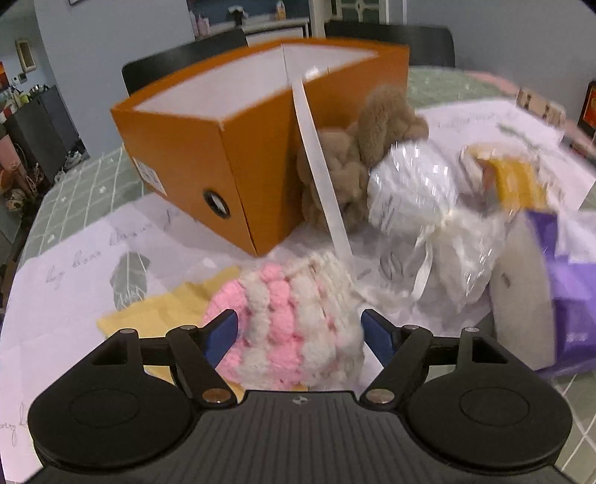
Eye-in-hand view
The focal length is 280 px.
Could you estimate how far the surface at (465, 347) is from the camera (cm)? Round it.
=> 7 cm
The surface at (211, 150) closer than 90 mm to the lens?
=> no
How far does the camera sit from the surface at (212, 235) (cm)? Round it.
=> 24 cm
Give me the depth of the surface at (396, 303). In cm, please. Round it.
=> 18 cm
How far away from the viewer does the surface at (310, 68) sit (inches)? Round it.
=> 14 in
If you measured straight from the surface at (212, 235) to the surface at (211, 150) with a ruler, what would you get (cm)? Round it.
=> 10 cm
